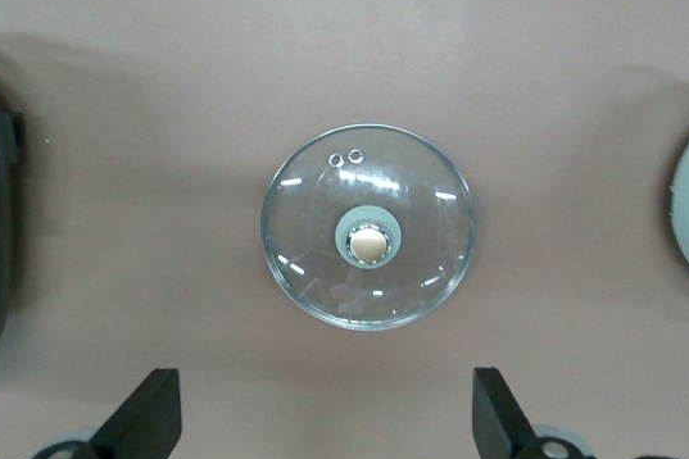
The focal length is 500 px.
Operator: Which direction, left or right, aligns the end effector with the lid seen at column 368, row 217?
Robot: right
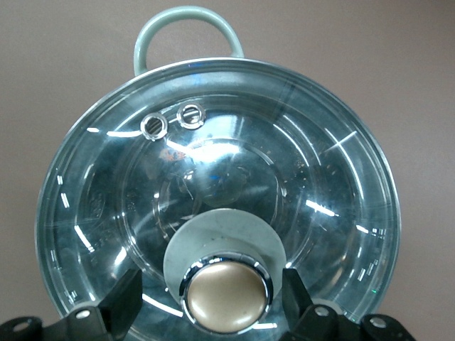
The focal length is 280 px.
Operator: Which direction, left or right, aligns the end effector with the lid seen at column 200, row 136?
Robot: left
